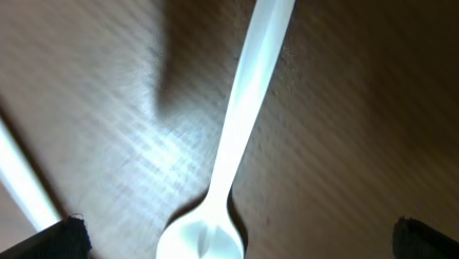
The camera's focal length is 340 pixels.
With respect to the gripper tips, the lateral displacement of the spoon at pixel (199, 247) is 1.5 centimeters to the left.
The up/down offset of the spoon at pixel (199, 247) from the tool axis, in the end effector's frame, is 4.5 centimeters down.
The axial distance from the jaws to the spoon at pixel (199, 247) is 3.8 centimeters.
